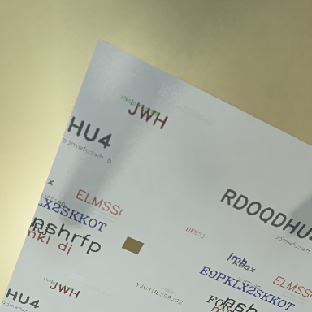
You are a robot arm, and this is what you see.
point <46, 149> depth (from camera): 124 mm
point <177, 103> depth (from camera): 114 mm
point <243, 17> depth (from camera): 101 mm
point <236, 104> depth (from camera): 113 mm
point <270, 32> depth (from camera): 103 mm
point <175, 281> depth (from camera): 147 mm
